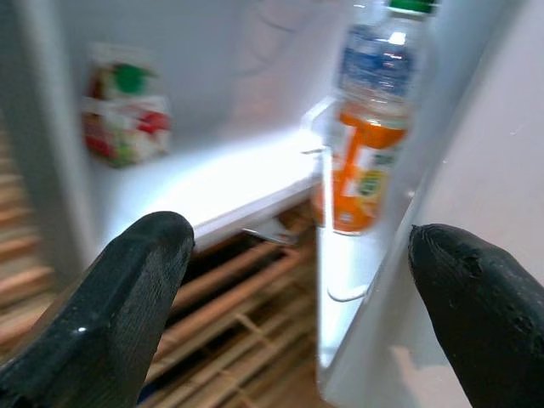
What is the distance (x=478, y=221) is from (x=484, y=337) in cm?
5.0

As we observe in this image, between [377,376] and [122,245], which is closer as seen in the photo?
[122,245]

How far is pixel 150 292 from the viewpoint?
0.235ft

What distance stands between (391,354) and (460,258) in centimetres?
5.5

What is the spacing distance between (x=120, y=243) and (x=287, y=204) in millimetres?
299

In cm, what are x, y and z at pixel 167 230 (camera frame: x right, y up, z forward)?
(-2.6, -0.8, 8.4)

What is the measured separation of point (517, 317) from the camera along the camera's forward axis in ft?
0.202

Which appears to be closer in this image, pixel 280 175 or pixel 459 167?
pixel 459 167

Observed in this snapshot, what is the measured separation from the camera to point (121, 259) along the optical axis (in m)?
0.068

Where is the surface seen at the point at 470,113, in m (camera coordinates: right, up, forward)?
(0.055, 0.024, 0.096)

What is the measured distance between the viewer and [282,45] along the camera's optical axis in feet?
1.491

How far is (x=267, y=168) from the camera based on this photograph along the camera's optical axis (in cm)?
39.7

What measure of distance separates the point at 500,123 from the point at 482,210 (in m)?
0.026

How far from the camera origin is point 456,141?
0.322 feet

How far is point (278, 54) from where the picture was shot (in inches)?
17.99

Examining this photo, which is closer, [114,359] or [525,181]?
[114,359]

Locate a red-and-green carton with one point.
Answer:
(122, 119)

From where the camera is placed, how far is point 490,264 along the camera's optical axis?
6.9 cm

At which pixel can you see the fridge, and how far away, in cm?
(220,184), 36.2 cm
